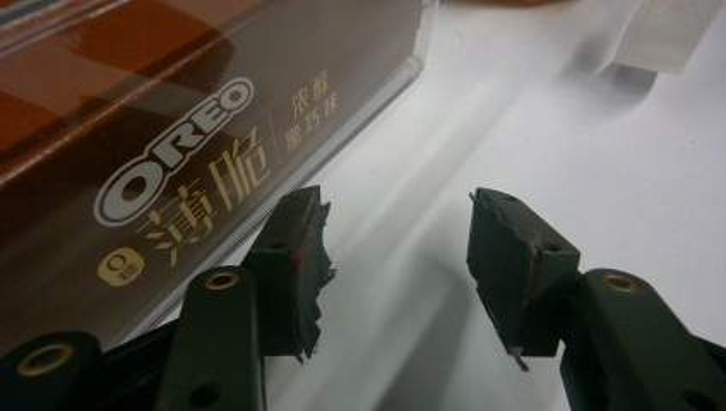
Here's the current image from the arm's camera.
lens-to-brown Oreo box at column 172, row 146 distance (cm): 7.4
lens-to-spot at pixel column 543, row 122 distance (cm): 15.1
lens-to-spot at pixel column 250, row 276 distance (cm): 6.6
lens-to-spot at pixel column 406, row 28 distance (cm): 13.7
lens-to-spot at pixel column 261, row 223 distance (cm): 11.2
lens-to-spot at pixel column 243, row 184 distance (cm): 10.1
